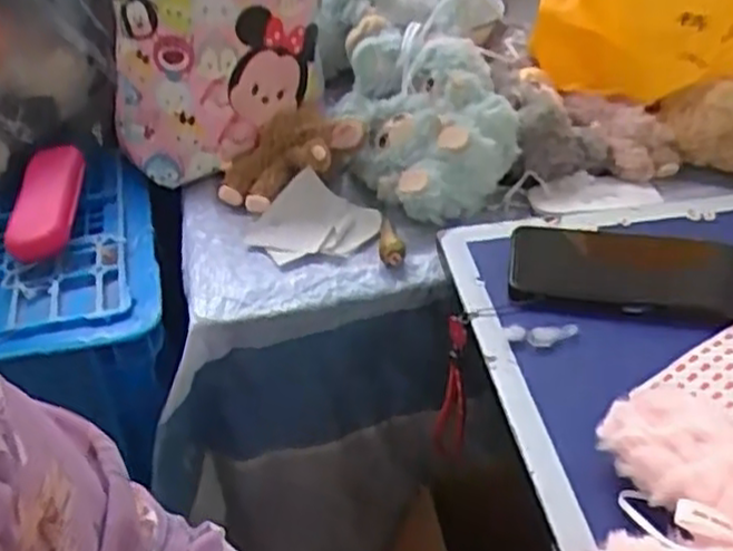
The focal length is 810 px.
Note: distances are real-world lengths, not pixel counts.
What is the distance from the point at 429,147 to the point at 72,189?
29.5cm

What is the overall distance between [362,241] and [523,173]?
151mm

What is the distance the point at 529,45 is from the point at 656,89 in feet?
0.41

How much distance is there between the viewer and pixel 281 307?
61.6 centimetres

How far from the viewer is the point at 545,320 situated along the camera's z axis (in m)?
0.55

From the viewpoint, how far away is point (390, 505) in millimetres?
784

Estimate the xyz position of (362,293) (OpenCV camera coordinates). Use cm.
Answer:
(-0.3, 1.4, 62.2)

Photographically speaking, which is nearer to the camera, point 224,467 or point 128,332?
point 128,332

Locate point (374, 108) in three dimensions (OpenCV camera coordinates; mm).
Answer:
(8, -154, 751)

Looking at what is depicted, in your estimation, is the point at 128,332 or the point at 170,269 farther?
the point at 170,269

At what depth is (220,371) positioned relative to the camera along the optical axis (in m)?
0.64

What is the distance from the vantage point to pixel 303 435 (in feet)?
2.28

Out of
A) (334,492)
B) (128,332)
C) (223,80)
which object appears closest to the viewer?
(128,332)

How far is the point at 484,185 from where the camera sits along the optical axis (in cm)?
68.6

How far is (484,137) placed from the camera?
654 mm

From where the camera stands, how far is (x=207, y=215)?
0.69 m

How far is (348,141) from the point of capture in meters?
0.71

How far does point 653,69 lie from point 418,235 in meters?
0.27

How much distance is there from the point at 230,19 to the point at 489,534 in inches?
20.02

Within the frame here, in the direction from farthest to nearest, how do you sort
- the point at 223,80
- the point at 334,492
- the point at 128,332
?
the point at 334,492 → the point at 223,80 → the point at 128,332

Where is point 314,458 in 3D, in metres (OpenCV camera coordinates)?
(-0.045, 0.160, 0.711)

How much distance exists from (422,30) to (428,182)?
204 millimetres
